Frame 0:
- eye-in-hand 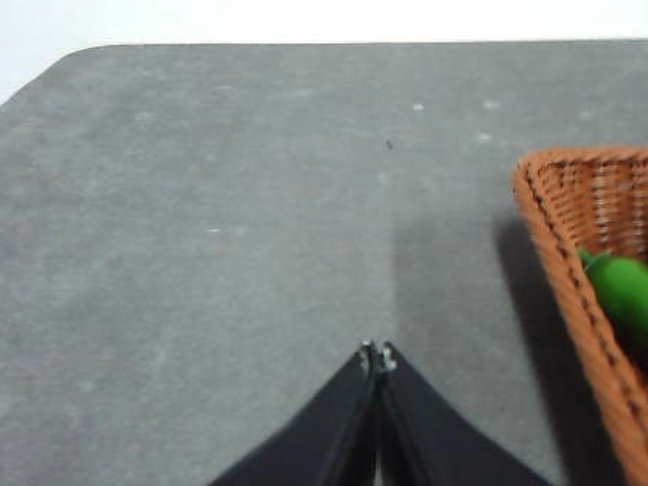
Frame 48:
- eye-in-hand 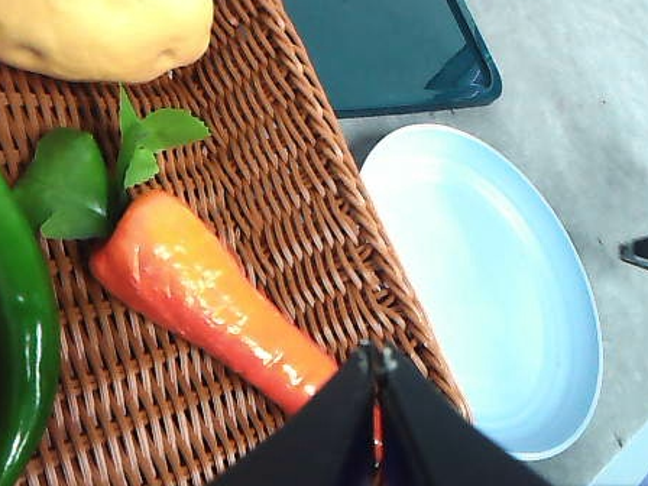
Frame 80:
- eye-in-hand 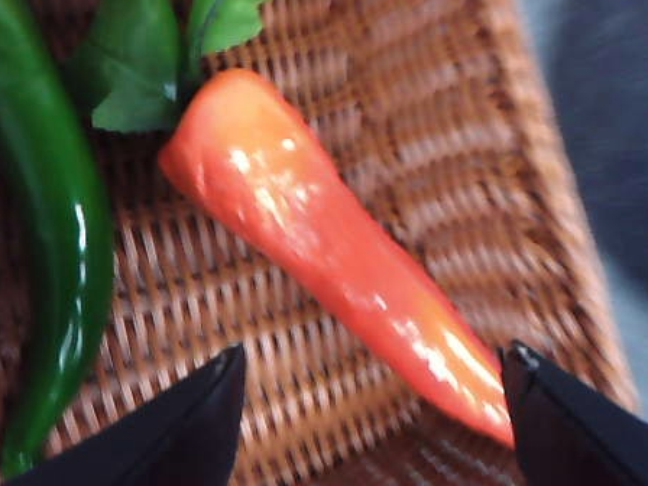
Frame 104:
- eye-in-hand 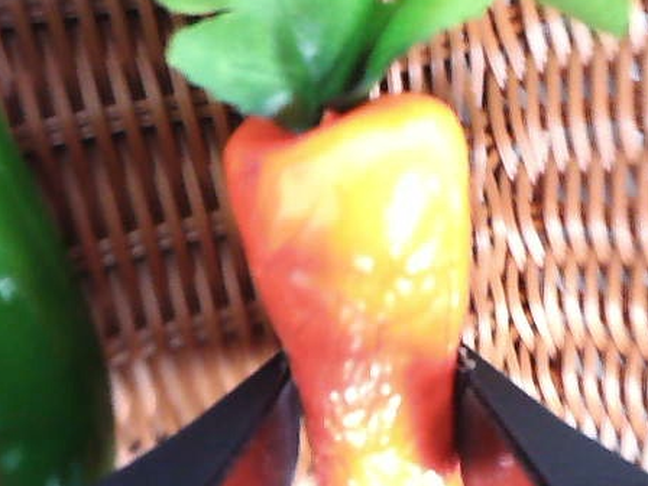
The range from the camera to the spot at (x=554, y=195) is 139 mm.
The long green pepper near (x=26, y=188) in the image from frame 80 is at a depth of 170 mm.
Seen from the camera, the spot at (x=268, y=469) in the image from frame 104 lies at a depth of 85 mm.
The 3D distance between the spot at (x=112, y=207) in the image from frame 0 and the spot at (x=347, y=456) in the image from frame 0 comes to 382 mm.
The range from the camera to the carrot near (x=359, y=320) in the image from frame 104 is 94 mm.
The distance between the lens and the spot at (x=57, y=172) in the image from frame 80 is 169 mm.
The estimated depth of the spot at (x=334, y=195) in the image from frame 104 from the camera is 87 mm.
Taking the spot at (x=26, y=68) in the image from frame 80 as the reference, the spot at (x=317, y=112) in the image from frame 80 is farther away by 59 mm.
